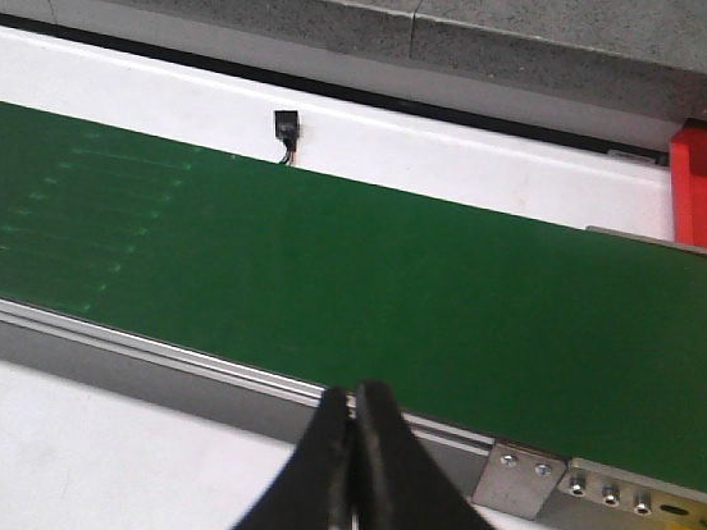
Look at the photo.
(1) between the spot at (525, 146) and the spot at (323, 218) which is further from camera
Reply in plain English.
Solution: It would be the spot at (525, 146).
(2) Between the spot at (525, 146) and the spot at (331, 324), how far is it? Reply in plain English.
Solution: approx 29.4 cm
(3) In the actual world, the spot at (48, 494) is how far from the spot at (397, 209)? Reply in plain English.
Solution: Approximately 24.8 cm.
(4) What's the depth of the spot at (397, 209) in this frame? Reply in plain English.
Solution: Close to 38.3 cm.
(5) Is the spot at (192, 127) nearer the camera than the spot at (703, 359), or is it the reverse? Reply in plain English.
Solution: The spot at (703, 359) is the nearer one.
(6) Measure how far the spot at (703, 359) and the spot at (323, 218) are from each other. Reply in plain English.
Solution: roughly 21.6 cm
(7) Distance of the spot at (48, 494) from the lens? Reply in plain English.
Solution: Depth: 33.6 cm.
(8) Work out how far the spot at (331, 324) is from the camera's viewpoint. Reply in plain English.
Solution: Roughly 32.7 cm from the viewpoint.
